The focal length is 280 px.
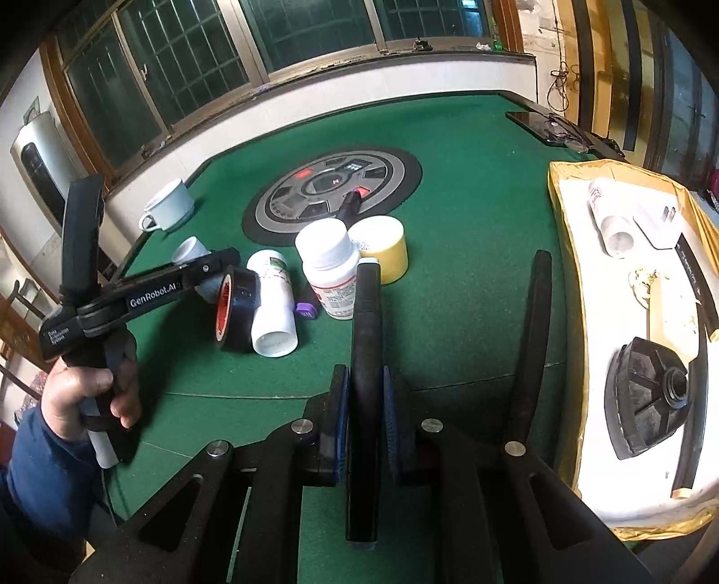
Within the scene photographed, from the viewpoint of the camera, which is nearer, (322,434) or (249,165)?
(322,434)

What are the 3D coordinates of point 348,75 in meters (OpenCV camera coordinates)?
(-0.059, -1.043, 0.944)

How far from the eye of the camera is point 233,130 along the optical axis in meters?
1.090

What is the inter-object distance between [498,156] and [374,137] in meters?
0.206

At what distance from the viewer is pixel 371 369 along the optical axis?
115mm

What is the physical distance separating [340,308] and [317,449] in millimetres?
108

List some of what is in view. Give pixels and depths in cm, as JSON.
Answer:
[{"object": "flat black bar", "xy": [365, 351], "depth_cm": 12.0}, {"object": "yellow jar", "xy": [382, 247], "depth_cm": 16.9}, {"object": "black tape roll", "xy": [236, 309], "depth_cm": 15.8}, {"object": "yellow-rimmed tray", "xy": [566, 251], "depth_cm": 14.5}, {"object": "green tabletop", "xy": [472, 189], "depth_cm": 24.4}, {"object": "white pill bottle", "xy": [330, 269], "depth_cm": 15.1}]

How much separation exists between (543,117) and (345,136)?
369mm

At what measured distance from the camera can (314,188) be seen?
0.313 meters

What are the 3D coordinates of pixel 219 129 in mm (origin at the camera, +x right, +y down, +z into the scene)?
(-721, -892, 1067)

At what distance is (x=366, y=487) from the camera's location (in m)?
0.097

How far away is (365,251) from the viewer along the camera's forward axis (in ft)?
0.564

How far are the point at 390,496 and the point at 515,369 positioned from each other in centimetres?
9.6

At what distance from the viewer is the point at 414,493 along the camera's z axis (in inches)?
4.38

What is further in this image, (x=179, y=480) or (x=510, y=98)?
(x=510, y=98)

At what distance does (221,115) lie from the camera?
1.014m

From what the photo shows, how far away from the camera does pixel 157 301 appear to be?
134mm

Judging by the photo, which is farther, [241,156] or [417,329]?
[241,156]
